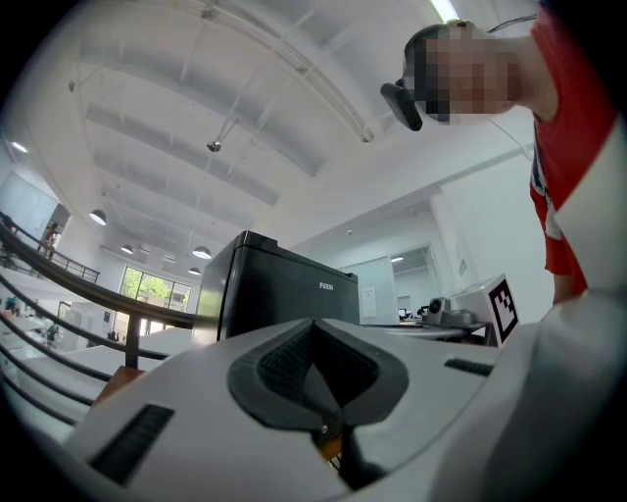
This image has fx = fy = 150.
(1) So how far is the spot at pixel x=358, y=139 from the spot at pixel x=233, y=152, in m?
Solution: Estimated: 2.399 meters.
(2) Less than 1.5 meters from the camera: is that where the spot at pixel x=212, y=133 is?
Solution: No.
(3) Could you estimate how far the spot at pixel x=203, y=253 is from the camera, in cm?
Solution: It's roughly 347.5 centimeters from the lens.
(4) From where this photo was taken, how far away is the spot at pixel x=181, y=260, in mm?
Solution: I'd say 5707 millimeters.
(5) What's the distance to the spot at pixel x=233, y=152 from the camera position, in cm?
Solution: The spot at pixel x=233, y=152 sits about 249.2 centimeters away.
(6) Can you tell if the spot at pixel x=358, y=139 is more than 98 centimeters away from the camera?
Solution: Yes.
